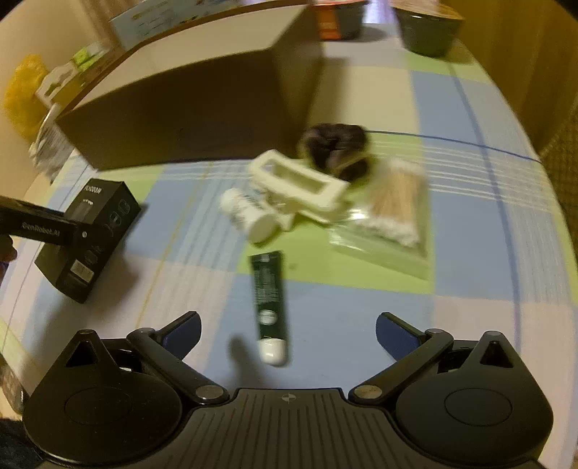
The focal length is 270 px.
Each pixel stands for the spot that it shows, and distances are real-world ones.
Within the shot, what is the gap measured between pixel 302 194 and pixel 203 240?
9.5 cm

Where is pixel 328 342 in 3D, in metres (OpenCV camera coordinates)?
(0.027, 0.061, 0.168)

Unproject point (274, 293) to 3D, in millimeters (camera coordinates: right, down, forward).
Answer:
(-9, 30, 183)

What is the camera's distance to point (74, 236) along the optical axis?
7.52 inches

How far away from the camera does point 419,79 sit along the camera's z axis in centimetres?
29.3

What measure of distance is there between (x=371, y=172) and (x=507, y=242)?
0.137 m

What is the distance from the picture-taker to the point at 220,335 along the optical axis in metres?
0.184

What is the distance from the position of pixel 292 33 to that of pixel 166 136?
0.552 ft

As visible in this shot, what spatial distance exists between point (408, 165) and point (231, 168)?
172 millimetres

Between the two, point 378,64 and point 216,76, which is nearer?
point 216,76

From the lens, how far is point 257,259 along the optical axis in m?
0.201

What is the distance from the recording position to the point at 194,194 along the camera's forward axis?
0.845 ft

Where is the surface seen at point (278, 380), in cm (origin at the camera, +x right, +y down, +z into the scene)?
(-0.6, 8.6, 16.2)

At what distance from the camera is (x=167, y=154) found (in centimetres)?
28.3

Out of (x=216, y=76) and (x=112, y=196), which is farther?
(x=112, y=196)

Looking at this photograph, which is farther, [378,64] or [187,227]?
[378,64]

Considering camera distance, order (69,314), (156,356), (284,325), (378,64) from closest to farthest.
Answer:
1. (156,356)
2. (284,325)
3. (69,314)
4. (378,64)

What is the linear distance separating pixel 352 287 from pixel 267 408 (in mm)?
139

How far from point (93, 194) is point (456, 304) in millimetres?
346

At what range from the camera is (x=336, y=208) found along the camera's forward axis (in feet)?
0.650

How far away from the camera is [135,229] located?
0.253 meters

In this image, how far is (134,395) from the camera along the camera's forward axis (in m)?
0.049

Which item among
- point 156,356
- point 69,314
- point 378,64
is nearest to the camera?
point 156,356
